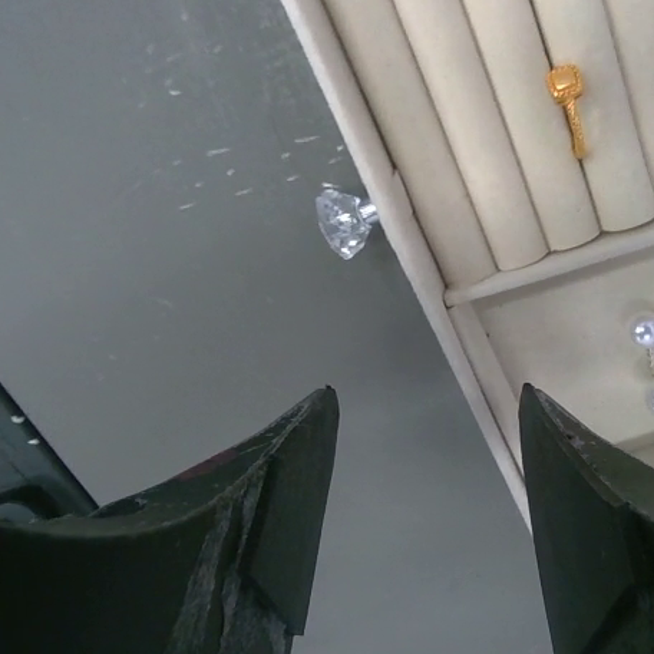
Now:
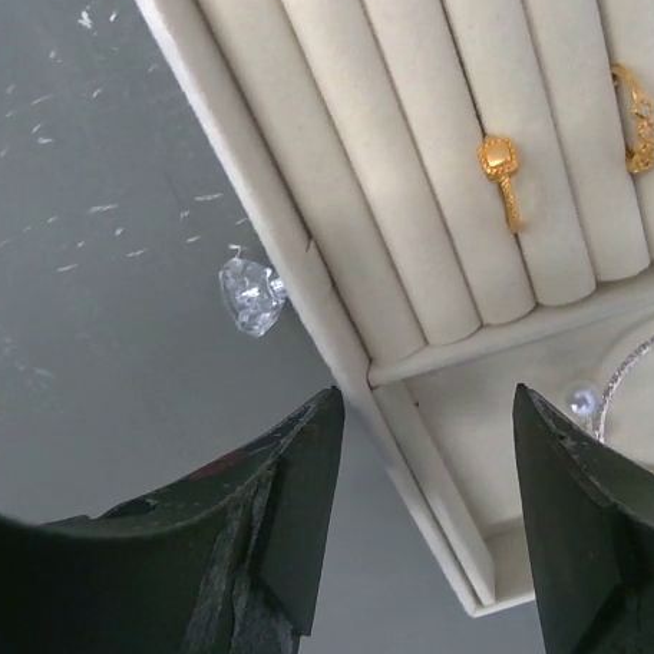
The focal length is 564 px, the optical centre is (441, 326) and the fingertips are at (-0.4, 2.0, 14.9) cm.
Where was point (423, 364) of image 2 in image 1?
[495, 286]
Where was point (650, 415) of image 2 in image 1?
out of view
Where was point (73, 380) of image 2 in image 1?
[187, 308]
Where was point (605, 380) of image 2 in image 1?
out of view
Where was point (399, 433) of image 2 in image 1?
[473, 358]
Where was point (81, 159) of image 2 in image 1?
[202, 109]
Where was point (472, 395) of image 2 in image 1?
[540, 326]
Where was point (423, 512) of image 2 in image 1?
[497, 439]
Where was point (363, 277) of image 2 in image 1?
[441, 205]
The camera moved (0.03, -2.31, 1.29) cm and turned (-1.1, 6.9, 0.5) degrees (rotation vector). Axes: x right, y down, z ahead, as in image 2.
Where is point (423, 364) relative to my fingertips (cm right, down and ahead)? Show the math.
Match in image 1: (495, 286)
Lens distortion: small
Without the rotation = (495, 286) rotated by (1.1, -6.9, -0.5) degrees = (427, 275)
Disparity in y = 275 - 364 = -89 px
Pixels from centre = 275 - 326 = -51 px
Depth = (focal length * move down - pixels from centre * move ahead) / disparity = (564 * (-2.31) - (-51) * 1.29) / (-89) = (-1302.84 - (-65.79)) / (-89) = -1237.05 / (-89) = 13.9 cm
Right of the camera = (x - centre x) * depth / focal length = (423 - 441) * 13.9 / 564 = -0.4 cm
Down from the camera = (y - centre y) * depth / focal length = (364 - 326) * 13.9 / 564 = 0.9 cm
From the fingertips = (right, down, depth) - fingertips = (-0.4, 0.9, 13.9) - (-0.4, 2.0, 14.9) = (0.0, -1.1, -1.0) cm
Would the fingertips close on that exact spot? maybe
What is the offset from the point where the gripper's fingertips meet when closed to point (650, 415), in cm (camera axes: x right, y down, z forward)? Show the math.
Match in image 1: out of view, so can't triangulate
Depth by eye ~ 17.0 cm
Right of the camera = (x - centre x) * depth / focal length = (650 - 441) * 17.0 / 564 = 6.3 cm
Down from the camera = (y - centre y) * depth / focal length = (415 - 326) * 17.0 / 564 = 2.7 cm
From the fingertips = (right, down, depth) - fingertips = (6.3, 2.7, 17.0) - (-0.4, 2.0, 14.9) = (6.7, 0.7, 2.1) cm
Would the fingertips close on that exact spot? no
